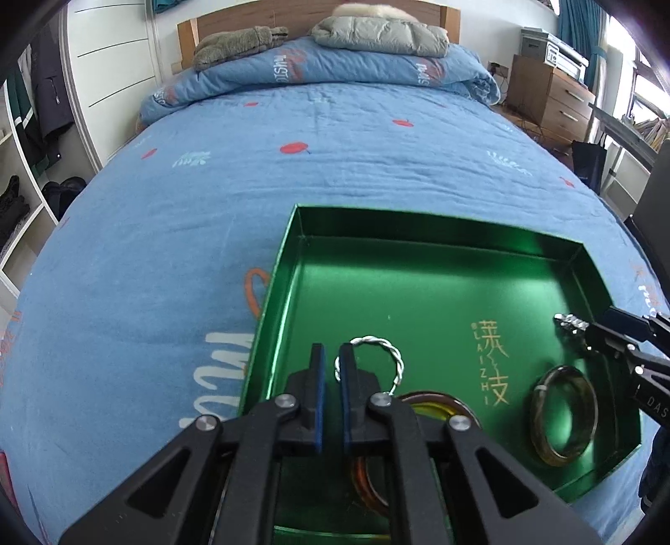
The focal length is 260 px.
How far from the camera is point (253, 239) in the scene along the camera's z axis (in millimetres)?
220

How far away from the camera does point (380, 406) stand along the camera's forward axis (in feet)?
0.230

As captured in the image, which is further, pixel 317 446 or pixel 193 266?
pixel 193 266

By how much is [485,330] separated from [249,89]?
1.081m

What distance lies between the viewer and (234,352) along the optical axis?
0.156 m

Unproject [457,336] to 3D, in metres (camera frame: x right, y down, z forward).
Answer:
(0.085, 0.037, 0.157)

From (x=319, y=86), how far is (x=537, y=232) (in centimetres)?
86.0

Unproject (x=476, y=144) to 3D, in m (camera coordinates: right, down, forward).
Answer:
(0.288, -0.274, 0.397)

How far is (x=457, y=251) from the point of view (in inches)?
7.90

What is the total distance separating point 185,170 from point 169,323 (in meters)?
0.282

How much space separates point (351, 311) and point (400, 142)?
32.8cm

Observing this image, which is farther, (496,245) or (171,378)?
(496,245)

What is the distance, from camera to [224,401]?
136mm

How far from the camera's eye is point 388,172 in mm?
298

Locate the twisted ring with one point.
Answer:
(387,348)

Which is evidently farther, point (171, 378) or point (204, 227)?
point (204, 227)

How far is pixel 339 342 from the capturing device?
16.0 cm

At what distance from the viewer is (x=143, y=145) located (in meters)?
0.497
